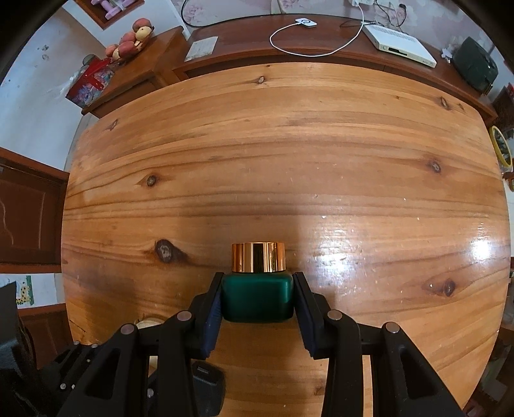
The longest visible dimension of the gold cap is 0.03 m.
Seen from the camera, the gold cap lies at a depth of 0.09 m.
